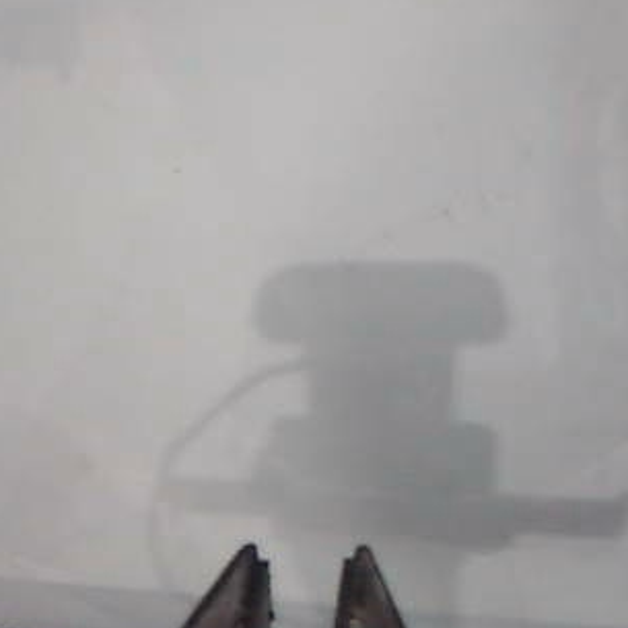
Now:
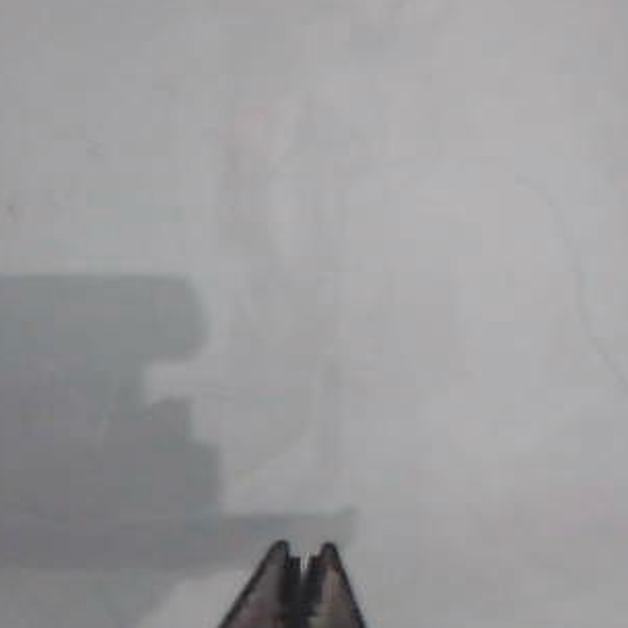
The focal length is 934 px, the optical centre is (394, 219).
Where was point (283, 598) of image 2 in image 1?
on the gripper
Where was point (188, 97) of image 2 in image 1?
out of view
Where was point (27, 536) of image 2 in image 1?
[480, 516]
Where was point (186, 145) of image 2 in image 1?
out of view
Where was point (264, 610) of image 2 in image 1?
on the gripper
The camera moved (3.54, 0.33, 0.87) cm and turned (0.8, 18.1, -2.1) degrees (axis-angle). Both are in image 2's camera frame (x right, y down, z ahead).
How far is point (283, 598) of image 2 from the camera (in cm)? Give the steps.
Match in image 1: it moves with the camera, so can't triangulate
Depth by eye ~ 9.1 cm
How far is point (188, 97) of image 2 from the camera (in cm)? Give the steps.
Match in image 1: out of view, so can't triangulate
Depth by eye ~ 22.6 cm
